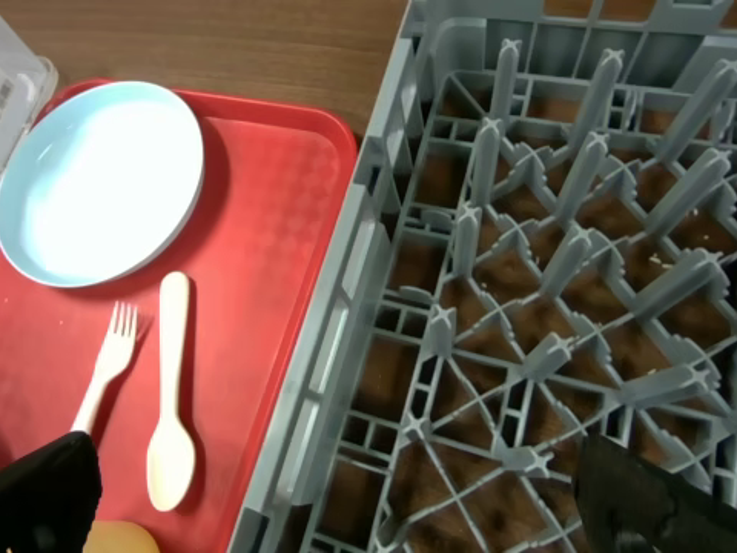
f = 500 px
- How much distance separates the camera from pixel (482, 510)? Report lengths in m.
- ~0.280 m.
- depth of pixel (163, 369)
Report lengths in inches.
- ~12.9 in.
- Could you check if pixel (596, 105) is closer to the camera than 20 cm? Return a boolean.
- False
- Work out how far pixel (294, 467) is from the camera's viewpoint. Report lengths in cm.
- ~24.7 cm.
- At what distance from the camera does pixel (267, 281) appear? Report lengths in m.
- ~0.350 m.
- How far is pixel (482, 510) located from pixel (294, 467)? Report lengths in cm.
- ~11.1 cm.
